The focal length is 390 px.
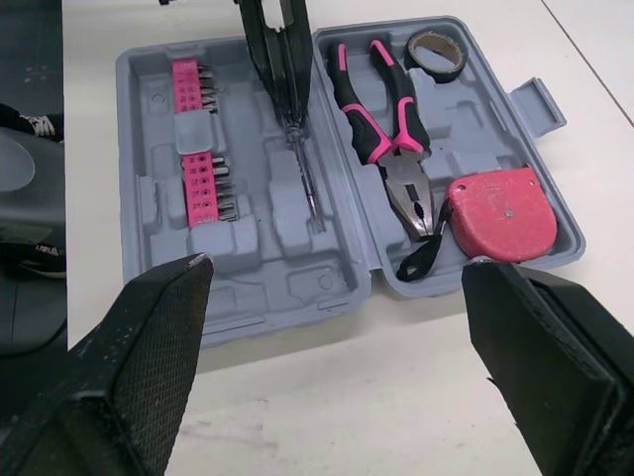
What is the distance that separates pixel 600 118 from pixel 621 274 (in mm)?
121

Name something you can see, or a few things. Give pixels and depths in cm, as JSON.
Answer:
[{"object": "red tape measure", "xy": [499, 214], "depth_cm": 21.3}, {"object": "black tape roll", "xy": [436, 52], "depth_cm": 27.4}]

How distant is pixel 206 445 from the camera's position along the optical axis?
177 millimetres

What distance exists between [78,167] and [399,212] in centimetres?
19.4

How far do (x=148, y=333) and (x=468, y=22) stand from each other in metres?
0.34

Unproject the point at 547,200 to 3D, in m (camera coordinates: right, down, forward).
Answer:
(0.134, -0.025, 0.220)

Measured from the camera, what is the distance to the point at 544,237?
0.21m

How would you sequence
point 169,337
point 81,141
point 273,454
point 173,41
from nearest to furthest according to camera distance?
1. point 169,337
2. point 273,454
3. point 81,141
4. point 173,41

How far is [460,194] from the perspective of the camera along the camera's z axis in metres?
0.22

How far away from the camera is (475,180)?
0.22 meters

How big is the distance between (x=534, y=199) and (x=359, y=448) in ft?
0.54

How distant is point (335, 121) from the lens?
235 mm

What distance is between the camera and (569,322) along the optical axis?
6.6 centimetres

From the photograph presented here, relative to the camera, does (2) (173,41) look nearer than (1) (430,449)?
No

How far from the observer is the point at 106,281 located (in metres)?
0.20

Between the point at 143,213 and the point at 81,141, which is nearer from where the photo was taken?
the point at 143,213

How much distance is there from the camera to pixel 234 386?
0.615ft

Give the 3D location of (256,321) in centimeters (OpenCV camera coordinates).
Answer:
(-2.8, 3.6, 18.0)
